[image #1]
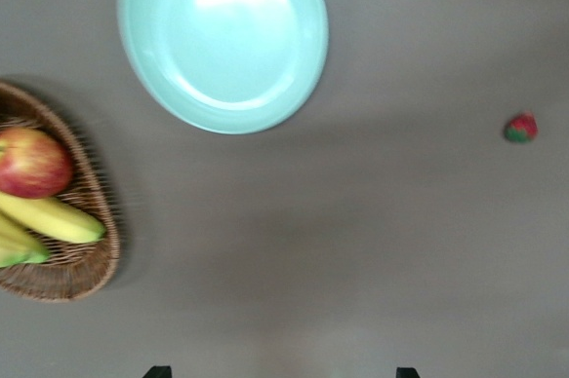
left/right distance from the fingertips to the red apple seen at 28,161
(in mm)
left by 271
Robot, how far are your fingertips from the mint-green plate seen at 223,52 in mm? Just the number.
348
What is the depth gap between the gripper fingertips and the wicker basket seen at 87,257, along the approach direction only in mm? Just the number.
331
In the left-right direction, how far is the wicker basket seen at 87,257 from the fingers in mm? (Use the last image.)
left by 283
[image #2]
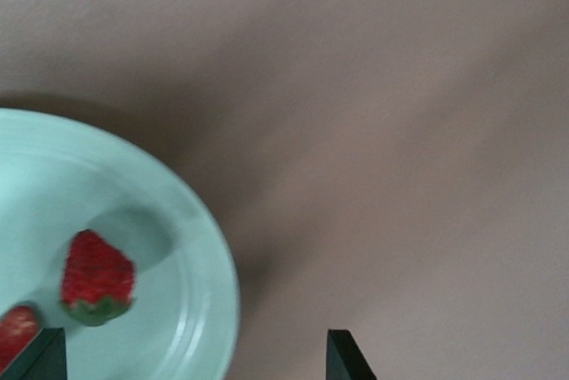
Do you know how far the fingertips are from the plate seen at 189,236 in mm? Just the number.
48
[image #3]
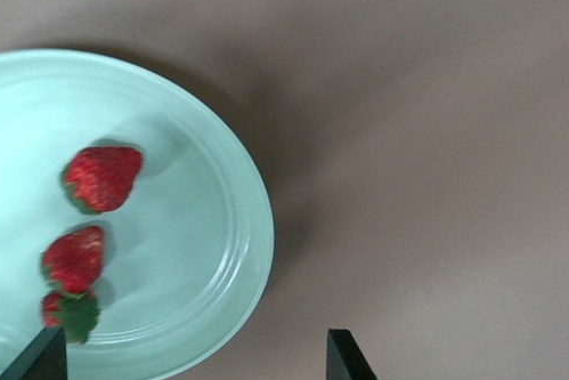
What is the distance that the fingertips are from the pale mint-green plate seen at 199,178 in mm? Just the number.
88
